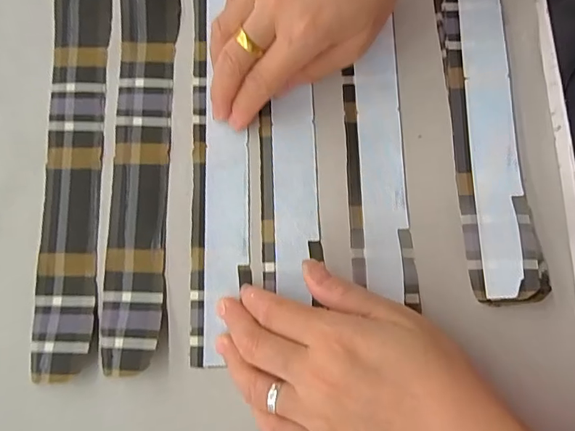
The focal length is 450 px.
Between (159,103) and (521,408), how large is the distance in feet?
0.920

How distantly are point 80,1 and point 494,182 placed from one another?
29.2cm

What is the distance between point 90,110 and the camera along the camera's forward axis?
0.297 m

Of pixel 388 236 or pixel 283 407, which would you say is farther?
pixel 388 236

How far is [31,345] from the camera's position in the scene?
10.73 inches

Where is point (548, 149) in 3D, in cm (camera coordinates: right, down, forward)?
(15.6, -3.9, 26.1)

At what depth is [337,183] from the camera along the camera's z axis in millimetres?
275

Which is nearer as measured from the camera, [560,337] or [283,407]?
[283,407]

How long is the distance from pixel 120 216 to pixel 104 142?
49 millimetres

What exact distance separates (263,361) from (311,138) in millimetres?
136

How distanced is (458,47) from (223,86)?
147mm

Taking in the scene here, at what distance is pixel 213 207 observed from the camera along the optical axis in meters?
0.283

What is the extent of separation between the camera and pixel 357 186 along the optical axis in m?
0.274

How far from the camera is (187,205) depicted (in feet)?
0.929

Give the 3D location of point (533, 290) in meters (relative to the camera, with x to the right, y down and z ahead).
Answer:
(0.132, 0.040, 0.236)

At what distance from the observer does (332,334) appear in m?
0.211

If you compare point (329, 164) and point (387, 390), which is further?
point (329, 164)

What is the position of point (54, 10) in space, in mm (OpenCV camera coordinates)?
(-155, -137, 307)

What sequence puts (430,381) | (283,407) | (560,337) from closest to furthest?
(430,381) → (283,407) → (560,337)

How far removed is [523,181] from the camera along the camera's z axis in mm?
256

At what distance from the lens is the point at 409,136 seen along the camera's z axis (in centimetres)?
27.7

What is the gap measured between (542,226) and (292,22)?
0.587 ft

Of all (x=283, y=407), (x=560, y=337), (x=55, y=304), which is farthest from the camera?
(x=55, y=304)
